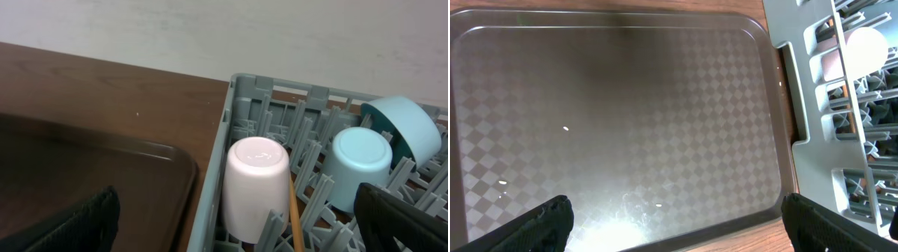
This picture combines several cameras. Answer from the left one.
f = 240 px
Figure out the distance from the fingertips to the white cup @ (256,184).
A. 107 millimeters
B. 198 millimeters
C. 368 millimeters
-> A
